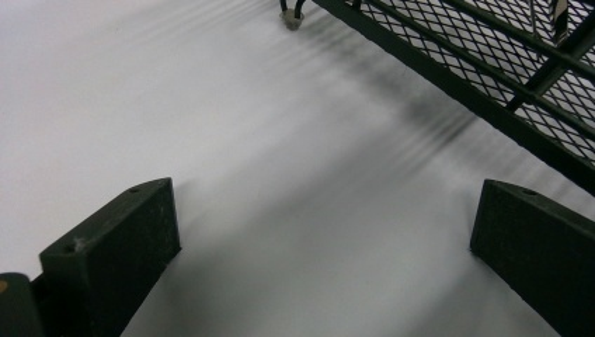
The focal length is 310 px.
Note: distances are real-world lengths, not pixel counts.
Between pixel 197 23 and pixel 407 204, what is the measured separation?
0.519ft

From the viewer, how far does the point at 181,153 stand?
0.144 metres

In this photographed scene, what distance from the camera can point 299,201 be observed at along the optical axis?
13.6 cm

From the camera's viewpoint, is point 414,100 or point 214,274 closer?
point 214,274

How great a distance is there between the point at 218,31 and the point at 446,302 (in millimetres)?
182

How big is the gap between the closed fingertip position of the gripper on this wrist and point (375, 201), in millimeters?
36

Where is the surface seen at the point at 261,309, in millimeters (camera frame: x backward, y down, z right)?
(-116, 54, -14)

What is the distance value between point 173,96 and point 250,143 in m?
0.050

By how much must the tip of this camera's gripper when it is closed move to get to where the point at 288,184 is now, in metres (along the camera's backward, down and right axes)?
(-0.026, 0.000, -0.014)

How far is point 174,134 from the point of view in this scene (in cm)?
14.8

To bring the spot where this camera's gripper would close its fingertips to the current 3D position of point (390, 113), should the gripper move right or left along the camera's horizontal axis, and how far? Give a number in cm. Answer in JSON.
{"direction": "right", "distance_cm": 3.9}

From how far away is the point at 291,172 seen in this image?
0.142 meters

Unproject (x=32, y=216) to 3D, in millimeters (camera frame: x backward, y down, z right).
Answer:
(-127, 20, -112)

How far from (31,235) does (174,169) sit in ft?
0.201

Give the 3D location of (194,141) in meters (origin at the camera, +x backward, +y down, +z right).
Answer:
(-0.147, -0.013, -0.050)

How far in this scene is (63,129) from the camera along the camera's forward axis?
0.481 ft

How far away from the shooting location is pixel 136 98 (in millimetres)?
155

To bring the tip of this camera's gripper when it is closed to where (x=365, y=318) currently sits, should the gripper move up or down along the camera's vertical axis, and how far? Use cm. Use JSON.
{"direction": "down", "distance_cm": 5.0}

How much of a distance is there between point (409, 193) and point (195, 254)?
9.7cm

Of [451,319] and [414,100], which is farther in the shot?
[414,100]

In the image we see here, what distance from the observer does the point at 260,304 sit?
0.383 ft

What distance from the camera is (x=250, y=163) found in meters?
0.143

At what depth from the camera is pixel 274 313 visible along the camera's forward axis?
115 mm

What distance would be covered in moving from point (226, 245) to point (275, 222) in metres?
0.022
